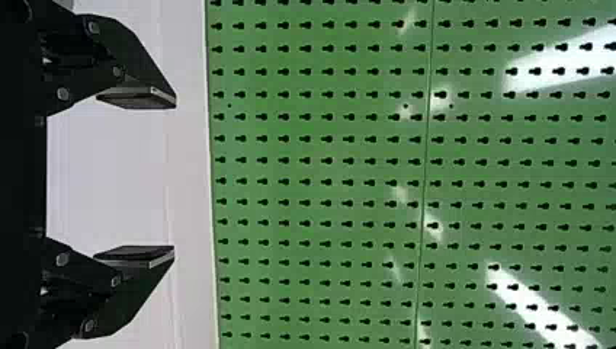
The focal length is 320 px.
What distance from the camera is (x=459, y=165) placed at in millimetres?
710

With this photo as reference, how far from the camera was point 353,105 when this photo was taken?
2.310 ft

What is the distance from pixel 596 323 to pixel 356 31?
87.4cm

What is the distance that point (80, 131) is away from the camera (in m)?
0.403

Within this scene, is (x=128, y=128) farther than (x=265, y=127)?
No

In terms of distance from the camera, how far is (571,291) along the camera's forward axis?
72.6 cm

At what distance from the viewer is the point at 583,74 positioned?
66.8cm

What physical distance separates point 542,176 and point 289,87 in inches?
23.79

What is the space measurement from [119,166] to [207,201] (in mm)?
289

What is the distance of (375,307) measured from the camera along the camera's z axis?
29.86 inches

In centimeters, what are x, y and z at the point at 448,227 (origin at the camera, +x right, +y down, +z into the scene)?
(32.2, 11.7, 72.7)

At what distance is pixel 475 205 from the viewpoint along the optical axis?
0.718m

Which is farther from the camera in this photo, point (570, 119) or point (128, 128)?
point (570, 119)

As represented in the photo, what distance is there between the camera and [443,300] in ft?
2.445

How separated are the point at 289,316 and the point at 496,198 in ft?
1.847

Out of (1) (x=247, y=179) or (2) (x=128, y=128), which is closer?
(2) (x=128, y=128)

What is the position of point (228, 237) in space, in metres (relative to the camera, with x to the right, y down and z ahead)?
(-0.195, 0.146, 0.760)

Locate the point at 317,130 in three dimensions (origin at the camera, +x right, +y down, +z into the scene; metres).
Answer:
(0.018, -0.108, 0.716)

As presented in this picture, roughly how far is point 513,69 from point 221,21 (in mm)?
652

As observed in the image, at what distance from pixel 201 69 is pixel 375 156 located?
0.439 meters

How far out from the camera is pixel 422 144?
706 mm
